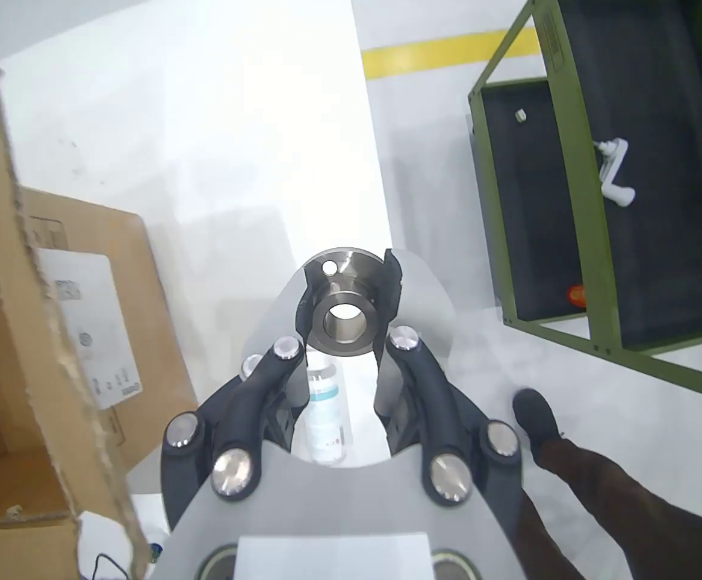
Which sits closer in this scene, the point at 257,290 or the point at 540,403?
the point at 257,290

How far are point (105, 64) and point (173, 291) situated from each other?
288mm

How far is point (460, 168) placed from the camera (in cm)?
89.0

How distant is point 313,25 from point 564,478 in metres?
1.09

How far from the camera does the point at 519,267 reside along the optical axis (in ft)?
2.54

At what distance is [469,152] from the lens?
0.89 m

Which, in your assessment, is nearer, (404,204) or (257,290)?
(257,290)

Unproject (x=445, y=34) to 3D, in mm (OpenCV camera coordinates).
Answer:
(308, -838, 868)

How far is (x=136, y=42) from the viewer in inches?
11.99

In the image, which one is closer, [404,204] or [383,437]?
[383,437]

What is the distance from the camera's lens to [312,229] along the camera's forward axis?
1.031 ft

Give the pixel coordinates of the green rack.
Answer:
(667, 369)

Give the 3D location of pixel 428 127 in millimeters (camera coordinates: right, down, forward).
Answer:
(245, -517, 887)

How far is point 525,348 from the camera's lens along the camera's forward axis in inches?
35.63

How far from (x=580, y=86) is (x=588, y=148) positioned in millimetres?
106

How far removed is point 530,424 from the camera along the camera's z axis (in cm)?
86.9

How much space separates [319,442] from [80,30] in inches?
22.67

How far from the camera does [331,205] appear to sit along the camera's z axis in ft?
1.02

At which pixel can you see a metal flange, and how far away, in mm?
(350,274), 128 mm
